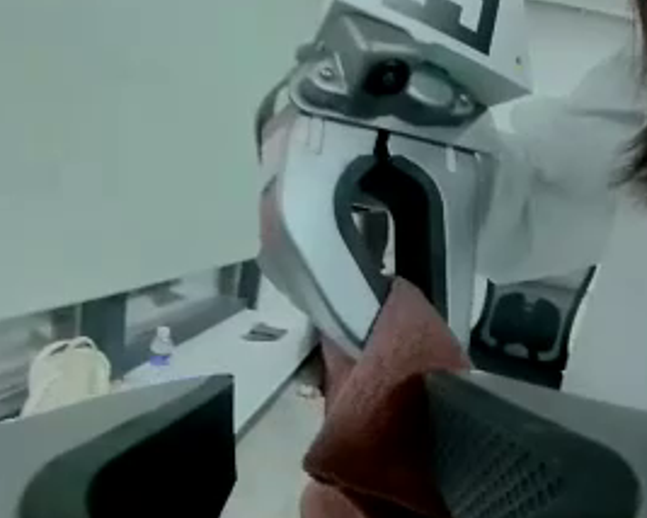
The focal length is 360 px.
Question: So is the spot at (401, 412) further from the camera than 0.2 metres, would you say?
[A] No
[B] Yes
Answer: A

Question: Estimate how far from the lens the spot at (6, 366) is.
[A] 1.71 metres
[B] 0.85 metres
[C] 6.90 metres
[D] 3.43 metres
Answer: B

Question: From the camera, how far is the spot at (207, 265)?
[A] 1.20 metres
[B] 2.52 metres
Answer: A

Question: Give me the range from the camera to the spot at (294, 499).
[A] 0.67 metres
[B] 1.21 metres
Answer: B

